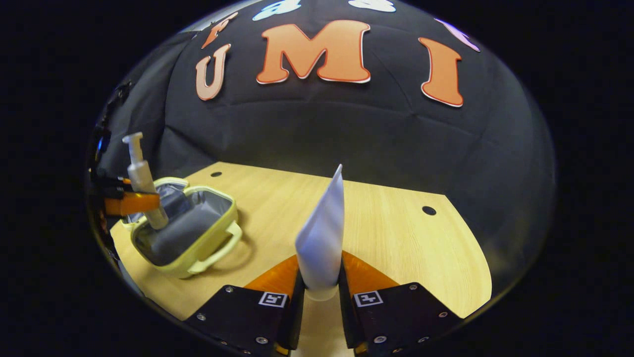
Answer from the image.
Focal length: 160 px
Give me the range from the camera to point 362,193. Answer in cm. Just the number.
50
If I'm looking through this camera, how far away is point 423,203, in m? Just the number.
0.45
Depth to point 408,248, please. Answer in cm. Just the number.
29
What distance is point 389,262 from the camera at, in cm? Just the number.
26
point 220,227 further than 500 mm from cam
No.
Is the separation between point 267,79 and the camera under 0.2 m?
No.
